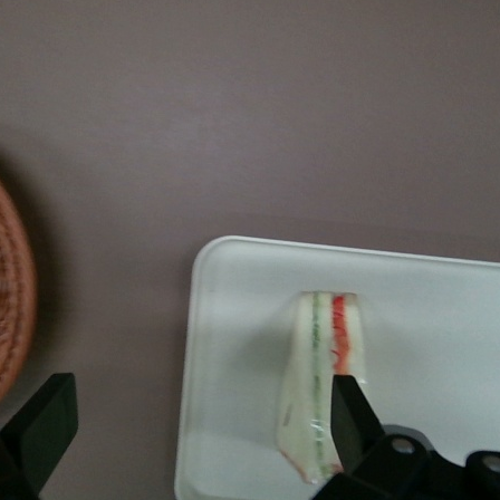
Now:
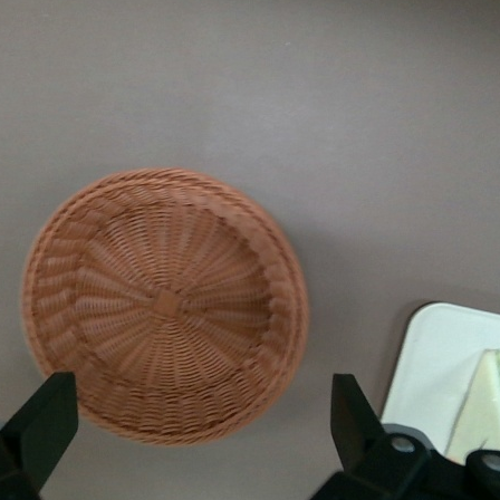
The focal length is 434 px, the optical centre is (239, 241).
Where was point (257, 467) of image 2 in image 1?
hidden
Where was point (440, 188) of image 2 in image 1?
[207, 87]
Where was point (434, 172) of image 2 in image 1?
[196, 68]
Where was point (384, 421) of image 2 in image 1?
[191, 400]
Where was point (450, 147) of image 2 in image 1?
[210, 34]
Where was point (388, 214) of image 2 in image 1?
[149, 130]
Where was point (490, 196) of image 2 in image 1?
[272, 91]
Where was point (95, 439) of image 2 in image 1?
out of view
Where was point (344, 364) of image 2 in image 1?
[129, 330]
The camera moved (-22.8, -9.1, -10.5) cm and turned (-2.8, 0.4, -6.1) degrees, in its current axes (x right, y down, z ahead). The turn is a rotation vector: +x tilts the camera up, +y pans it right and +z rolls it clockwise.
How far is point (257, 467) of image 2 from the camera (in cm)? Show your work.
In image 1: hidden, so can't triangulate
Depth by eye: about 52.0 cm
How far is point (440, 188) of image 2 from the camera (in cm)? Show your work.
In image 1: (207, 87)
Lens distortion: small
With the camera's turn undone = (207, 87) rotated by (2.8, -0.4, 6.1) degrees = (221, 60)
Disparity in x = 221 - 440 = -219 px
Pixels from centre = 221 - 239 = -18 px
Depth = (focal length * move right - pixels from centre * move ahead) / disparity = (434 * (-22.8) - (-18) * (-10.5)) / (-219) = (-9895.2 - 189) / (-219) = -10084.2 / (-219) = 46.0 cm
